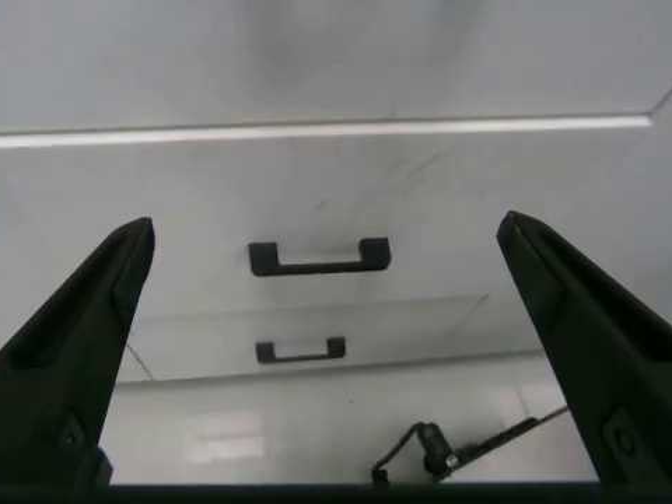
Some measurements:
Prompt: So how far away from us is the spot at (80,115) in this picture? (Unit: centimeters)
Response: Approximately 22.6 cm.

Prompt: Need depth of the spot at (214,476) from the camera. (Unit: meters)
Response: Roughly 0.604 m.

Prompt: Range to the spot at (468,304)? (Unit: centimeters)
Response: It's about 47.6 cm away.

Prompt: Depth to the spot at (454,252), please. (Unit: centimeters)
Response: Approximately 38.7 cm.

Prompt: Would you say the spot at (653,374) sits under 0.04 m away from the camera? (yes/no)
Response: No.

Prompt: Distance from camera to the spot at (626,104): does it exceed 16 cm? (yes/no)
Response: Yes.

